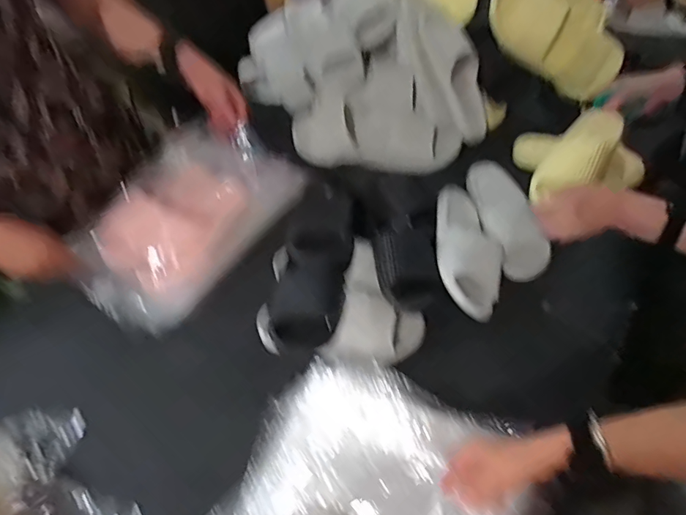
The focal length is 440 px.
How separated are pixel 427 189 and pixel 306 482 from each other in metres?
0.56

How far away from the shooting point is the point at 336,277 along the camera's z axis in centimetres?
72.4

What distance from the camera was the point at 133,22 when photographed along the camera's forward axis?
1048mm

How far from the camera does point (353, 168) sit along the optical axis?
90.5cm

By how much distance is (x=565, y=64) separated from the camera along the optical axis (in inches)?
41.32

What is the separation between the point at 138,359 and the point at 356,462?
42.5 cm

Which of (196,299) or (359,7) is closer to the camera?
(196,299)

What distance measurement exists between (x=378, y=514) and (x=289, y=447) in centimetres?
14.3

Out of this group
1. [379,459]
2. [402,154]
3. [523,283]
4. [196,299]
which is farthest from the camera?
[402,154]

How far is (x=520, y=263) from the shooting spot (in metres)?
0.73

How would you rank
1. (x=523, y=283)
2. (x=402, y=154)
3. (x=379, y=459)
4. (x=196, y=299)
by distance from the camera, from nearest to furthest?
(x=379, y=459) → (x=523, y=283) → (x=196, y=299) → (x=402, y=154)

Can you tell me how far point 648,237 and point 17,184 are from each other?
102.3cm

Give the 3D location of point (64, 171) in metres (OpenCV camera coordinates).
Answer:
(-0.492, -0.147, 0.888)

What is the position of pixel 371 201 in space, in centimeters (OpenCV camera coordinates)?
(5.7, -9.9, 81.4)

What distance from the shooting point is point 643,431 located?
0.37 m

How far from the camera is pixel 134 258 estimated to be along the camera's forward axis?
0.86 m

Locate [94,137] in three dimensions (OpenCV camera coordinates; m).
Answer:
(-0.455, -0.217, 0.919)

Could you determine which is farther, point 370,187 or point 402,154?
point 402,154

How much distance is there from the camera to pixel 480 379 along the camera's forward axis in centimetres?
66.9

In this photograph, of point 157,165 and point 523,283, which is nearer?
point 523,283

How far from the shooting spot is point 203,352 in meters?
0.77

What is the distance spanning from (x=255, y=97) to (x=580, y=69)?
2.575 ft

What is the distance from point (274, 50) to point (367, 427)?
0.95m
